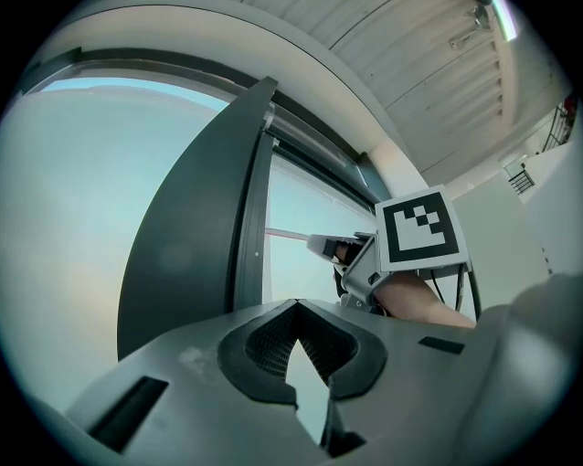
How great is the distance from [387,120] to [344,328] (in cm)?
147.8

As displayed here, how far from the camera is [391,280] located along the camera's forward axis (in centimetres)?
10.0

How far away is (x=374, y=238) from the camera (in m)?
0.109

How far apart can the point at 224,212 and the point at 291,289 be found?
0.668ft

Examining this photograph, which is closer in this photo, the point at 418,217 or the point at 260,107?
the point at 418,217

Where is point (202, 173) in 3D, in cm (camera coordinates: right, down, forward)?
(-9.2, -6.2, 12.2)

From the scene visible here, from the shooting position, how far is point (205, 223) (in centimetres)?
10.9

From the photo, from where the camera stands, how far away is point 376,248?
0.105 m

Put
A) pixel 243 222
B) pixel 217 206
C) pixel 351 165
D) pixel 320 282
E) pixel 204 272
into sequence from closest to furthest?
pixel 204 272, pixel 217 206, pixel 243 222, pixel 320 282, pixel 351 165

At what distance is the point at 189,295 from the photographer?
8.3cm

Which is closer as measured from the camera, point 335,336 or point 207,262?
point 335,336

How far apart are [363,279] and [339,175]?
369mm

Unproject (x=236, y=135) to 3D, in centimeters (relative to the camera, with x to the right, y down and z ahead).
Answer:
(-8.3, -14.5, 17.3)

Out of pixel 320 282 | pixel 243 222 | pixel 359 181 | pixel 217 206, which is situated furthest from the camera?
pixel 359 181

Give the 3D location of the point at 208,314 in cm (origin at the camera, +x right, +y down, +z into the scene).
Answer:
(-6.6, 6.5, 9.1)

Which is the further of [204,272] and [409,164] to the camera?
[409,164]

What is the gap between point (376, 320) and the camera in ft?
0.220

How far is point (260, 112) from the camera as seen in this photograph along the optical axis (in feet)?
0.807

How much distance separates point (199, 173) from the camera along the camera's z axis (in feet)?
0.396

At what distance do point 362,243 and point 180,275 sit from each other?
6.31 inches

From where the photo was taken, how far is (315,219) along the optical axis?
1.304ft

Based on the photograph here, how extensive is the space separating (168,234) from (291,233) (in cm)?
25.2

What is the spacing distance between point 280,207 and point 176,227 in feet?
0.836
